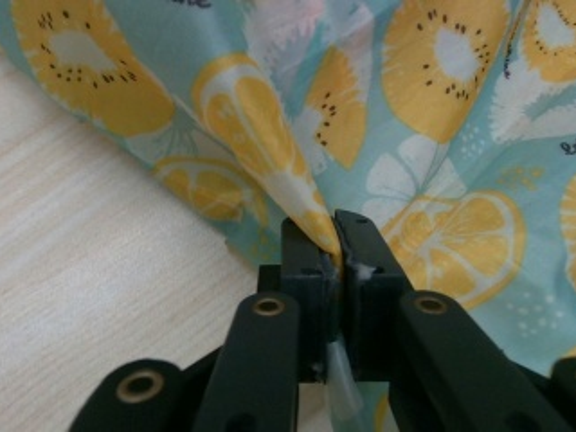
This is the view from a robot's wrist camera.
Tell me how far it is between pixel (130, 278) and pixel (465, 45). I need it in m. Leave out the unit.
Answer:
0.144
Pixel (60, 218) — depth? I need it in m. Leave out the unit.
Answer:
0.126
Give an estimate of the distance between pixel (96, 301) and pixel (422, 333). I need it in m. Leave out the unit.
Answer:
0.101
